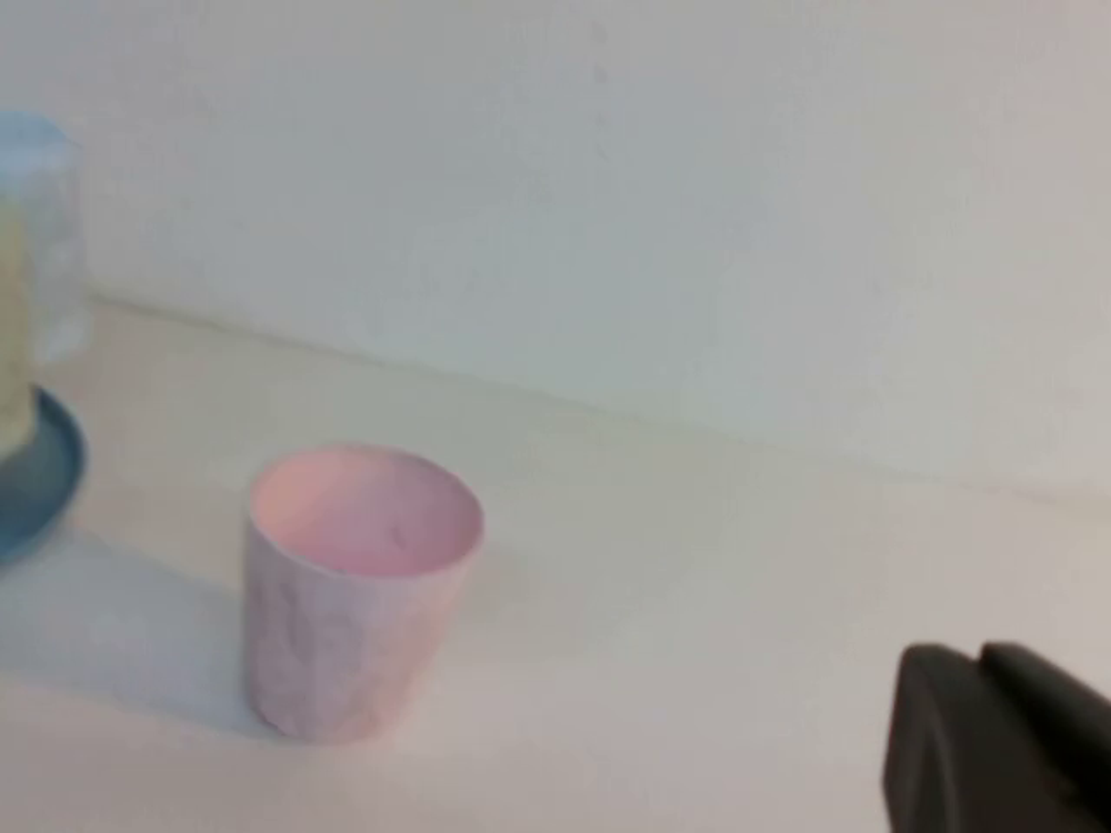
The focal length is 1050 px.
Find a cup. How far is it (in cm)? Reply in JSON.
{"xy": [365, 533], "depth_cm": 37.2}
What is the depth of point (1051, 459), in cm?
60.5
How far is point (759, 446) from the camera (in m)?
0.61
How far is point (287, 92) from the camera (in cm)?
52.0
